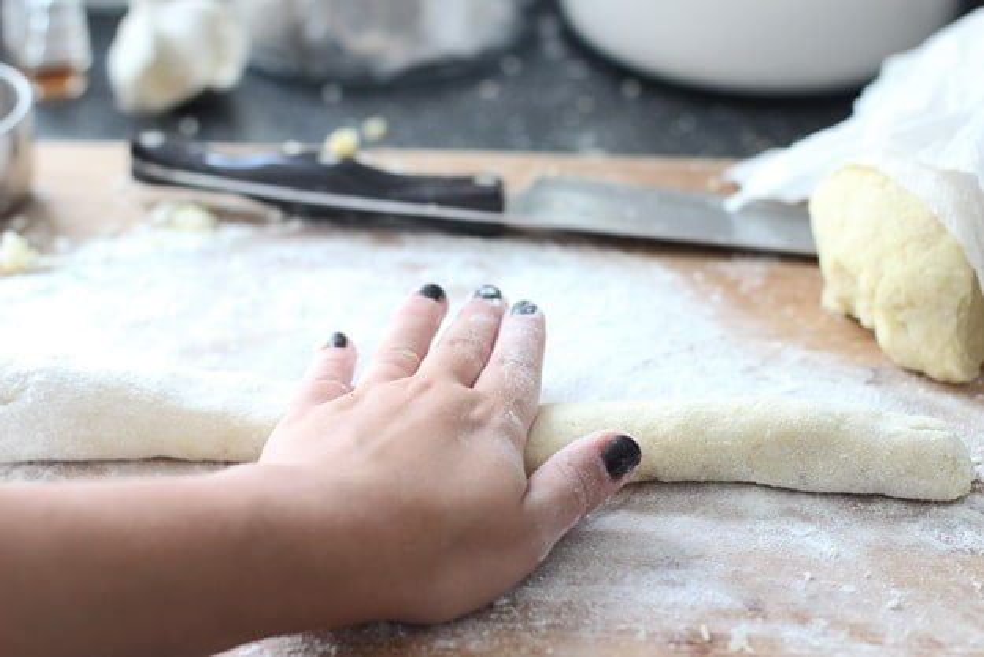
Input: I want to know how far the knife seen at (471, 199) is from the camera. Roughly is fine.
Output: about 69 cm
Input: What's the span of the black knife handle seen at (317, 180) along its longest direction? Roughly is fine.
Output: about 14 cm
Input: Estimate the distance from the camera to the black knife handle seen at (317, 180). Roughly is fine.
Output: about 70 cm
